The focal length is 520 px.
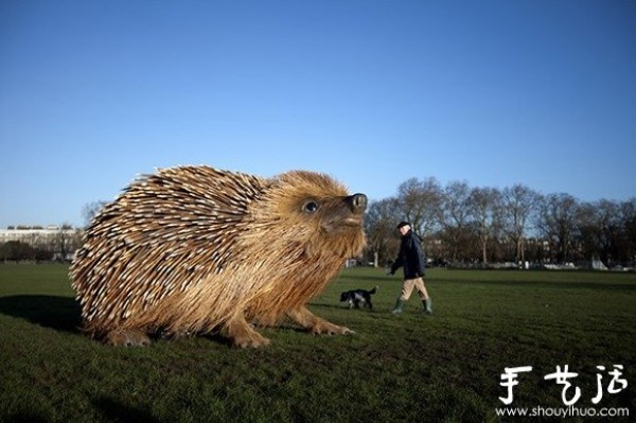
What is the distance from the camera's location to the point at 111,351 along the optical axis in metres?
7.63

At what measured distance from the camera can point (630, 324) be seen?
1075 cm

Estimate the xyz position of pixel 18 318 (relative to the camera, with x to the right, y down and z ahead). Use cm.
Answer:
(-676, 242, 1168)

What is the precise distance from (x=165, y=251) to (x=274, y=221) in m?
1.68

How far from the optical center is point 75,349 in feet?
25.5

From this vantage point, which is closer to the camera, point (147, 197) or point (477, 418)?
point (477, 418)

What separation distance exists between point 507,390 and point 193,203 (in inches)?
207

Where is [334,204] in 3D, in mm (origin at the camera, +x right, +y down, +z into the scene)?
(253, -114, 7961)

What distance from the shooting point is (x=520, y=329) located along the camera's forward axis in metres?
9.99

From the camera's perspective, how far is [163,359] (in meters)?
7.06

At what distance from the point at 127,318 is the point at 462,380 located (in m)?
5.04

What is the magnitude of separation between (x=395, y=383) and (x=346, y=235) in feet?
8.82

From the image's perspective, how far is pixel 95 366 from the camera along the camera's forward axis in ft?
21.7

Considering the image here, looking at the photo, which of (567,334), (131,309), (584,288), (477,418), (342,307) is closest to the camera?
(477,418)

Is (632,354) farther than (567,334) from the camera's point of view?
No

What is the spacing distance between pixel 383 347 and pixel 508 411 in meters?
3.34

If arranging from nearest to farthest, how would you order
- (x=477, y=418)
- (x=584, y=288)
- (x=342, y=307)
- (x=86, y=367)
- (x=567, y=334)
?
(x=477, y=418) → (x=86, y=367) → (x=567, y=334) → (x=342, y=307) → (x=584, y=288)

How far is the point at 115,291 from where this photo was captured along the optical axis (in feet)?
26.0

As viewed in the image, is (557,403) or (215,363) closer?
(557,403)

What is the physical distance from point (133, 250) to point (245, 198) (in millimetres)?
1882

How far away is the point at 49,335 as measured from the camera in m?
9.15

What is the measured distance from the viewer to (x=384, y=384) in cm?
567

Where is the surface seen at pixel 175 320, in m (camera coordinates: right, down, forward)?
(-2.15, 1.64, 7.79)
